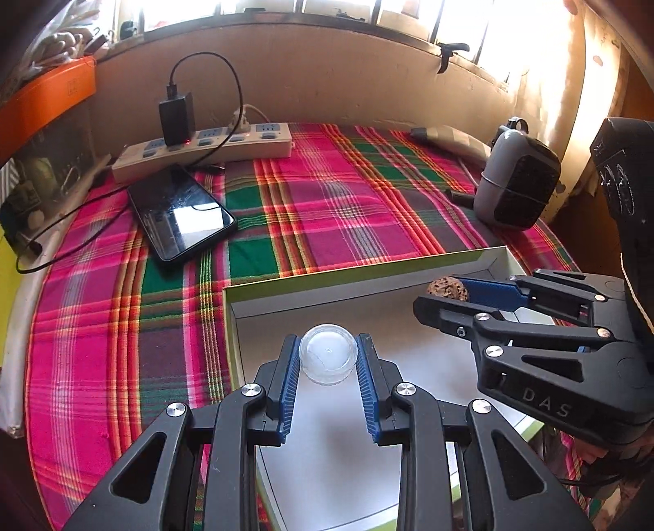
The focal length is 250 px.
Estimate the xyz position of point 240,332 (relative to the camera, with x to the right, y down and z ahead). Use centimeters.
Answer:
(-5.5, 3.5, 15.0)

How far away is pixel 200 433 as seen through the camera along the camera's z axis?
0.205 ft

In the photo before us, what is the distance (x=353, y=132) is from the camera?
1.274 ft

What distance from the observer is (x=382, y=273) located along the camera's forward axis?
166 mm

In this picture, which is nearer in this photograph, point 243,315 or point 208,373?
point 208,373

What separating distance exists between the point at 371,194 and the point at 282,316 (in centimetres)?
17.4

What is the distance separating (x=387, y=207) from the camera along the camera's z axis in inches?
9.99

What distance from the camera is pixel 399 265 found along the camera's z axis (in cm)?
16.4

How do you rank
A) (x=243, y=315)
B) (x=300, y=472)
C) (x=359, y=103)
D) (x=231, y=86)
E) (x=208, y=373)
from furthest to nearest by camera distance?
1. (x=359, y=103)
2. (x=231, y=86)
3. (x=243, y=315)
4. (x=208, y=373)
5. (x=300, y=472)

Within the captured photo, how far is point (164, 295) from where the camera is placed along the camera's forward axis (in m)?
0.158

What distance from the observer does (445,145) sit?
1.271ft

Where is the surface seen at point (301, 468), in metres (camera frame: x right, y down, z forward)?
(-0.013, 0.102, 0.107)

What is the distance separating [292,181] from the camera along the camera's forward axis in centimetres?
25.6

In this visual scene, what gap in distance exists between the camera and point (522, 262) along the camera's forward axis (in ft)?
0.797

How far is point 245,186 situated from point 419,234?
185 mm

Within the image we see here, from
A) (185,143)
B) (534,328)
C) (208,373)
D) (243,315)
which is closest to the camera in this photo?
(534,328)

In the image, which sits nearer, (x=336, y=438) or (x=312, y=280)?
(x=336, y=438)

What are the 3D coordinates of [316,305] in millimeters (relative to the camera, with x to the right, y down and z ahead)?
(-7, 19, 171)

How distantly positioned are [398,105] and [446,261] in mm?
427

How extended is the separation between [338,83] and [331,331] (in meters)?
0.456

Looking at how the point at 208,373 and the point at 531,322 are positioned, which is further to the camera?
the point at 531,322

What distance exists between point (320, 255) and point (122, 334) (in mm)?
165
